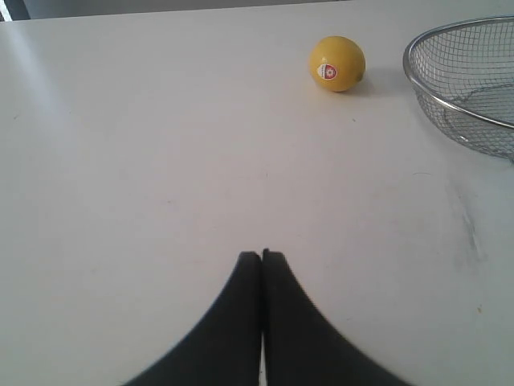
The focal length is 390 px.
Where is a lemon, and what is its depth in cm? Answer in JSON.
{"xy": [338, 63], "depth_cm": 41.3}
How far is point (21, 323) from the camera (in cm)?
24.3
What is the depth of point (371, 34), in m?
0.563
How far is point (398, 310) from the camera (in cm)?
24.2
